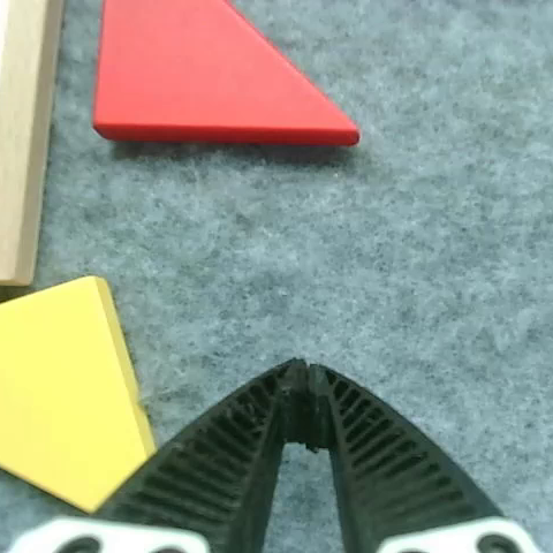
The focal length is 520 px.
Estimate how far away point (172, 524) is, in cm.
7.7
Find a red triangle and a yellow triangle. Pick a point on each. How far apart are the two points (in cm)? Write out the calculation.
Red triangle: pixel (196, 77), depth ≈ 13.3 cm
Yellow triangle: pixel (40, 386), depth ≈ 12.1 cm
Gap in the image plane ≈ 8.3 cm
Depth gap = 13.3 − 12.1 = 1.2 cm
Total distance = √(gap in the image plane² + depth gap²) = √(8.3² + 1.2²) = 8.4 cm
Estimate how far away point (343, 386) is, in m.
0.12
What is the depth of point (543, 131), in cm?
14.3
